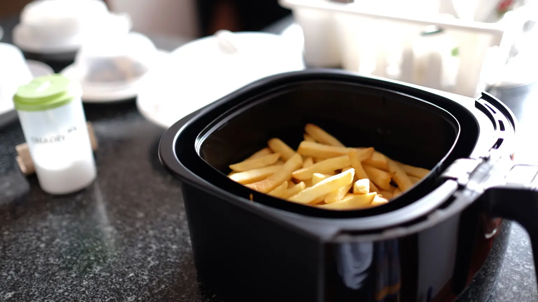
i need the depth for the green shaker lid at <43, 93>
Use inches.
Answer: That's 24.0 in.
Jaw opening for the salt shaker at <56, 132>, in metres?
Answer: Roughly 0.053 m.
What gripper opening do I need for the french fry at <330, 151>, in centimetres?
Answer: Around 1.0 cm, I'd say.
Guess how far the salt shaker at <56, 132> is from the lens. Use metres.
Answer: 0.628 m or so.
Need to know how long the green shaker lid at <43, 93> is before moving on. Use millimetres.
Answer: Roughly 51 mm.
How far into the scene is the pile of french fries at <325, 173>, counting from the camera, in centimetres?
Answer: 54.9 cm.
